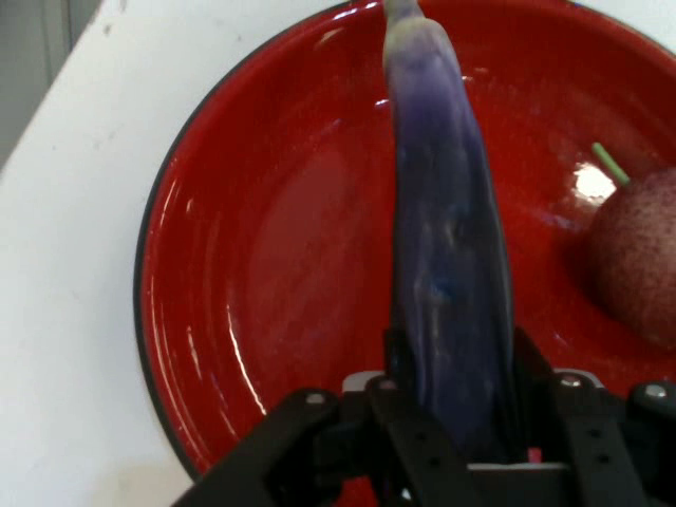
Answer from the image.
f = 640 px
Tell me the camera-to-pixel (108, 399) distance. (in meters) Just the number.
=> 0.255
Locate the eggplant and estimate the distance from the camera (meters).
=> (449, 265), 0.167 meters
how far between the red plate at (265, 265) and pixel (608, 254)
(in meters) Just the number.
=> 0.131
